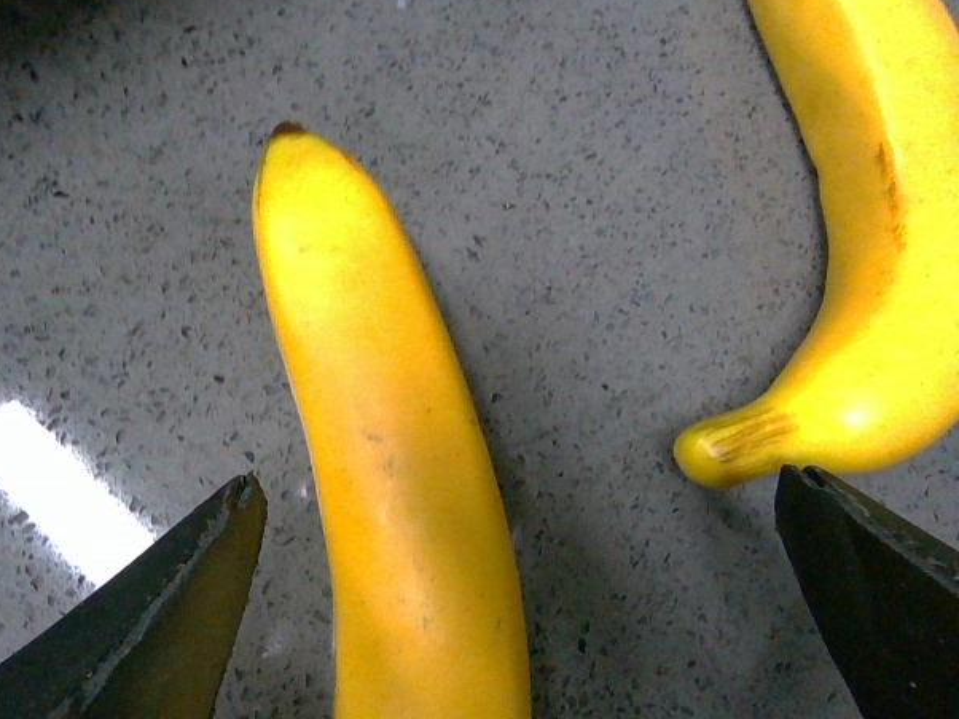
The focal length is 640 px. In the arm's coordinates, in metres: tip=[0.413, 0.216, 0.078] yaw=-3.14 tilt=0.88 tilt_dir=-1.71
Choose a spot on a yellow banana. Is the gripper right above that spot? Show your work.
Yellow banana: pixel (422, 566)
Where the gripper would land: (473, 498)
Gap right in the picture ≈ -0.009 m
Gap up in the picture ≈ -0.012 m
Picture right, in the arm's axes = (cos(yaw), sin(yaw)) = (cos(-3.14), sin(-3.14)) = (-1.000, -0.002)
Picture up, in the arm's axes = (-sin(yaw), cos(yaw)) = (0.002, -1.000)
Move = gap right * picture right + gap up * picture up = -0.009 * (-1.000, -0.002) + (-0.012) * (0.002, -1.000) = (0.009, 0.012) m
New position = tip + move = (0.413, 0.216) + (0.009, 0.012) = (0.422, 0.228) m
Distance to move = sqrt(0.009^2 + 0.012^2) = 0.015 m
Lined up (within 0.02 m)? 0.015 < 0.02, so yes
